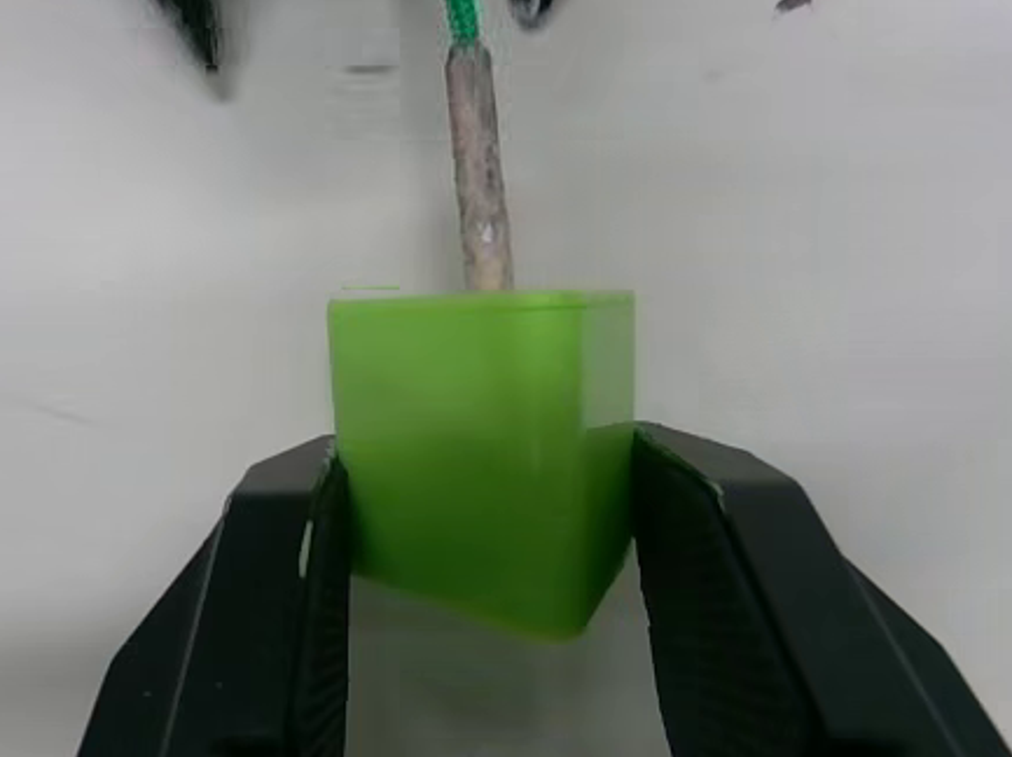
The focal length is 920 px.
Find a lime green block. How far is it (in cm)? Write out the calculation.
Position in the image: (484, 403)
Opposite edges: (481, 295), (481, 615)
Size in pixels = 615 - 295 = 320 px
Actual size: about 2.9 cm
Distance from the camera = focal length * actual size / size in pixels = 920 * 2.9 / 320 = 8.3 cm
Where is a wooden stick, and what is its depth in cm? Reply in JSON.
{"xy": [470, 64], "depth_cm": 10.7}
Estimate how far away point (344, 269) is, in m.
0.112
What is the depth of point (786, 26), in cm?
12.7
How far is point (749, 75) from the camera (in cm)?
12.4
